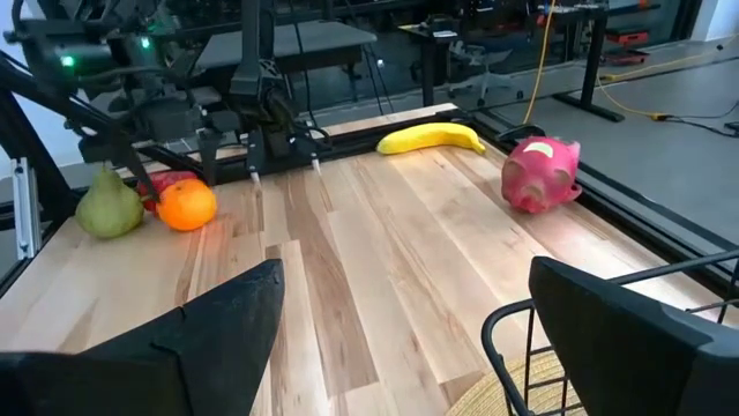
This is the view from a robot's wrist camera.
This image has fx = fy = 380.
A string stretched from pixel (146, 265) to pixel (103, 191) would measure 13.2cm.
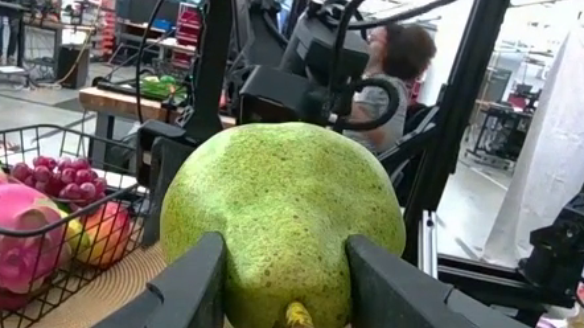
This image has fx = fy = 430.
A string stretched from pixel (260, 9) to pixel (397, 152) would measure 27.9cm.
